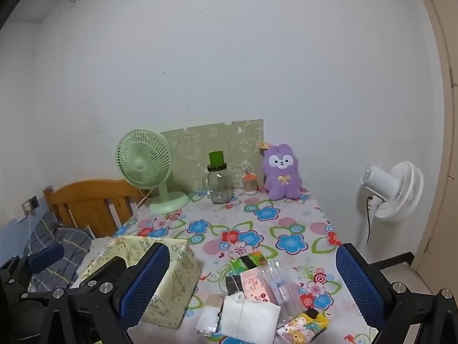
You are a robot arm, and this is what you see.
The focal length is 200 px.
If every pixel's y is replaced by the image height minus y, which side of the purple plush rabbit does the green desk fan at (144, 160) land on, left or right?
left
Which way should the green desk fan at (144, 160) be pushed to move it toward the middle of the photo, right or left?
right
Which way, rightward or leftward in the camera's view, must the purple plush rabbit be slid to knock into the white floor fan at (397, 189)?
rightward
